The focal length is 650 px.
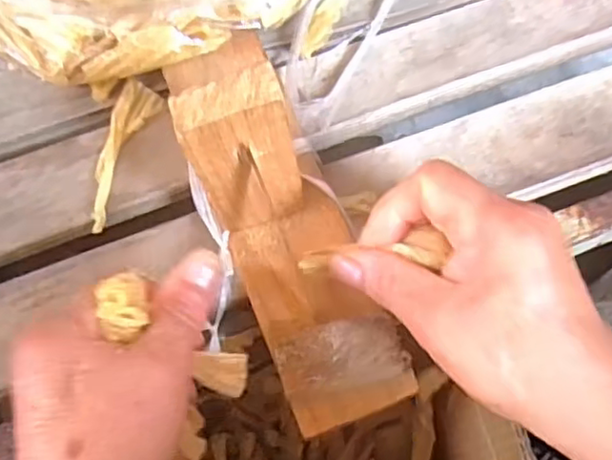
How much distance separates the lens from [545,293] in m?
0.233

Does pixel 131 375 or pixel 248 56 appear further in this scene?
pixel 248 56

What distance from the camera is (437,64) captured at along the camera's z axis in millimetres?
392

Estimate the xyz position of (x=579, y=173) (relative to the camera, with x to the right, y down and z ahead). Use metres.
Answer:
(0.153, -0.032, 0.362)

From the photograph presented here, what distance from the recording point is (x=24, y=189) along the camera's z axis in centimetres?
37.0

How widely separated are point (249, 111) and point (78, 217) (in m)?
0.165

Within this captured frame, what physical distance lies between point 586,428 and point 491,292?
58mm

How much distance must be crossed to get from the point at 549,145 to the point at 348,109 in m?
0.118

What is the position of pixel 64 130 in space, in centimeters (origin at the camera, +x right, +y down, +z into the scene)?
(-14.4, -5.9, 38.5)

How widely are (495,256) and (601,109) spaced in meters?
0.198

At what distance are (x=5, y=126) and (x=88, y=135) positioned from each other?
5.4 cm

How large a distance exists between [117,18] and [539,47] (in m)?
0.247

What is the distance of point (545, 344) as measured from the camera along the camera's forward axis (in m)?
0.231

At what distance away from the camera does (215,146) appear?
25.3 cm

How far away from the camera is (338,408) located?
29.6cm

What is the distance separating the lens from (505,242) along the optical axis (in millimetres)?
234

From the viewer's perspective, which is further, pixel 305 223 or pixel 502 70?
pixel 502 70

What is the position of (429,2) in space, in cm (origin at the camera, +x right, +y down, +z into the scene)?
(8.0, -14.7, 41.6)

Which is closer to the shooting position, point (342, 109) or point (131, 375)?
point (131, 375)

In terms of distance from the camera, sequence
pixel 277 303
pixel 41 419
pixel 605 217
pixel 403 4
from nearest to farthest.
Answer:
pixel 41 419 → pixel 277 303 → pixel 605 217 → pixel 403 4

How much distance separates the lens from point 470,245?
242mm

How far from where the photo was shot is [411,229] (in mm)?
273

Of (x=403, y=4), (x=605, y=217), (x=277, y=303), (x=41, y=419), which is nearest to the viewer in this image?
(x=41, y=419)
